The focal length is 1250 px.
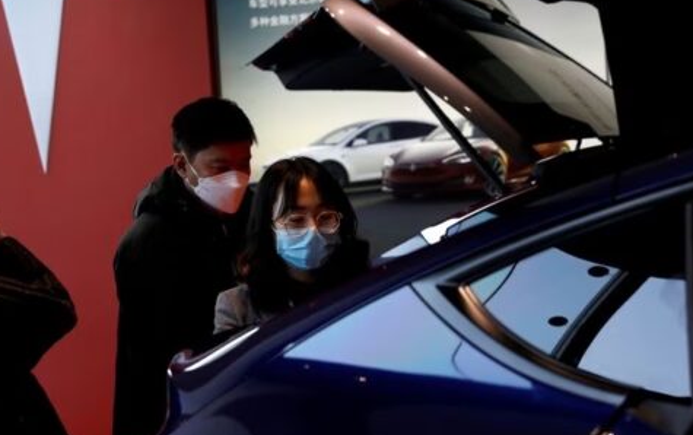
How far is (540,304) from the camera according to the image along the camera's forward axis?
2186 mm

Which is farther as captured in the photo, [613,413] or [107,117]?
[107,117]

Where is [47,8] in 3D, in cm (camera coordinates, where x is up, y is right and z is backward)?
(83, -119, -494)

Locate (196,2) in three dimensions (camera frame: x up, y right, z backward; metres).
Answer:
(0.84, -0.59, -4.84)

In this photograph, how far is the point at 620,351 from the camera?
7.54 ft

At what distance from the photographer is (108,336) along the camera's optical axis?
506cm

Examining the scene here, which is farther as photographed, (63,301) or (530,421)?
(63,301)

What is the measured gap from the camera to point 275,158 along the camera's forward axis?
486 cm

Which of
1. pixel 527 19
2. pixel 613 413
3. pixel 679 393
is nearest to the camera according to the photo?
pixel 613 413

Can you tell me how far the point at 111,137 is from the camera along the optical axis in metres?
4.97

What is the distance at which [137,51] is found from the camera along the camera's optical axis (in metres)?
4.90

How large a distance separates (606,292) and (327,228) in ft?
2.24

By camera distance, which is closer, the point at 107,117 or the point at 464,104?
the point at 464,104

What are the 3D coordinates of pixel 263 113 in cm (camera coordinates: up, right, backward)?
(41, -32, -485)

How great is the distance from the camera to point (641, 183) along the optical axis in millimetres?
1656

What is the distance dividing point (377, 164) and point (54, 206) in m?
1.34

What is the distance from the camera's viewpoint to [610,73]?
90.4 inches

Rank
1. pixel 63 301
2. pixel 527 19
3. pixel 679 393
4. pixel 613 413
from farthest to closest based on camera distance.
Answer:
1. pixel 527 19
2. pixel 63 301
3. pixel 679 393
4. pixel 613 413

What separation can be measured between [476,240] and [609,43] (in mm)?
659

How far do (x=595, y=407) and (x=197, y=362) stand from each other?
694mm

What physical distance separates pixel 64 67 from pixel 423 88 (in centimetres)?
282

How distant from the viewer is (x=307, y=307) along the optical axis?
189cm

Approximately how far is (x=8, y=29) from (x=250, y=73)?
1012 mm
